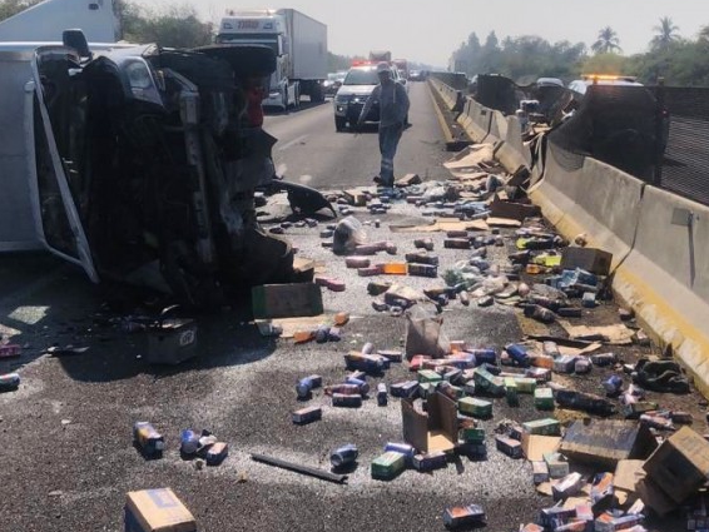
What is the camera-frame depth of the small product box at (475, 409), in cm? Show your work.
Edges: (457, 403), (492, 411)
Actual size across the view ≈ 22.2 cm
Size in the image = √((492 − 457)² + (411 − 403)²) = 36 px
Focal length ≈ 890 px
Depth = focal length × actual size ÷ size in the image = 890 × 22.2 ÷ 36 = 548.8 cm
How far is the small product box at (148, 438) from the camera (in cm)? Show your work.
Edges: (147, 421), (148, 459)
Actual size across the view ≈ 20.3 cm
Size in the image = √((148 − 147)² + (459 − 421)²) = 38 px
Depth = focal length × actual size ÷ size in the image = 890 × 20.3 ÷ 38 = 475.4 cm
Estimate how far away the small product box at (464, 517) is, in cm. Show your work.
Edges: (443, 520), (486, 514)
Actual size across the view ≈ 19.7 cm
Size in the image = √((486 − 443)² + (520 − 514)²) = 43 px
Depth = focal length × actual size ÷ size in the image = 890 × 19.7 ÷ 43 = 407.7 cm
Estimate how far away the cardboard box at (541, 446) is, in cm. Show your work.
Edges: (522, 445), (560, 445)
Actual size across the view ≈ 20.6 cm
Size in the image = 560 − 522 = 38 px
Depth = focal length × actual size ÷ size in the image = 890 × 20.6 ÷ 38 = 482.5 cm
